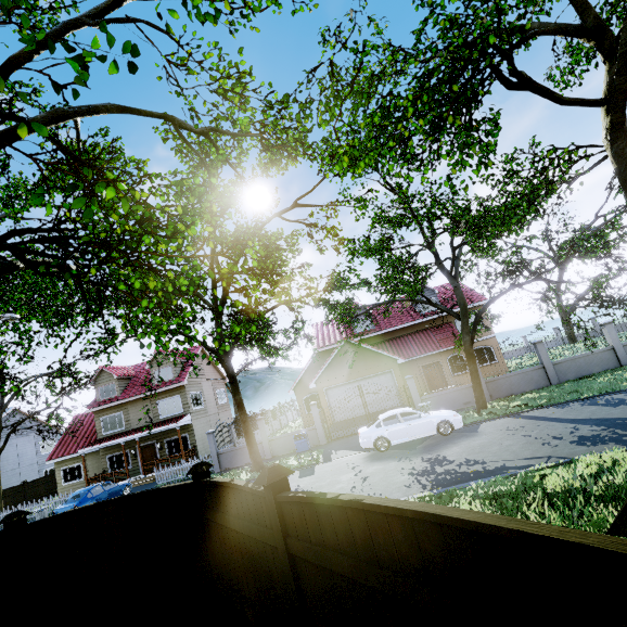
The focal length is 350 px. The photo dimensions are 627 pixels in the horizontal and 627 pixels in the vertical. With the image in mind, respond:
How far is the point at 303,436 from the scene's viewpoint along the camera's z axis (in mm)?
17118

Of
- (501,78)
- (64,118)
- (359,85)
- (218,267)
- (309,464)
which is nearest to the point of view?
(218,267)

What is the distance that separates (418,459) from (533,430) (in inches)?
160

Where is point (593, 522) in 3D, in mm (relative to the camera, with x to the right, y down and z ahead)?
(4313, 3222, 5330)

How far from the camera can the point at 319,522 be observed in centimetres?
276

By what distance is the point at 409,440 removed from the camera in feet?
51.6

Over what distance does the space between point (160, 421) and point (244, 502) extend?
25.9 meters

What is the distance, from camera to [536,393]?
17.3m

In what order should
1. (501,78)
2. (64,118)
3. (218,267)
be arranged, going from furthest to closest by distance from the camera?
(64,118), (501,78), (218,267)

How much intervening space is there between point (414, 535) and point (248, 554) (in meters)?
2.78

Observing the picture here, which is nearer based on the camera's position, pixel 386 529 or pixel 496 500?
pixel 386 529

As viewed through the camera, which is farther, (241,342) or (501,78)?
(241,342)

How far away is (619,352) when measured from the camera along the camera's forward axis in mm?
18981

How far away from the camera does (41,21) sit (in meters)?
7.46

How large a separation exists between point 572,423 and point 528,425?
1.44 metres

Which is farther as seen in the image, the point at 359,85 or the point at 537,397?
the point at 537,397

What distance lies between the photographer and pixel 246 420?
18221 millimetres

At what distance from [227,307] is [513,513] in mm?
7012

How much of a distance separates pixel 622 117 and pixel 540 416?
1085 centimetres

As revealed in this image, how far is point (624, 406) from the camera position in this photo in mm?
11962

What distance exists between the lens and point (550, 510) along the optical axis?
20.2 ft

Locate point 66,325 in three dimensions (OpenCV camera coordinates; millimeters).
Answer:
(-7712, 398, 10691)

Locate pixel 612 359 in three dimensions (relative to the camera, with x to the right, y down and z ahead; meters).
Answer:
(16.21, 2.53, 19.07)
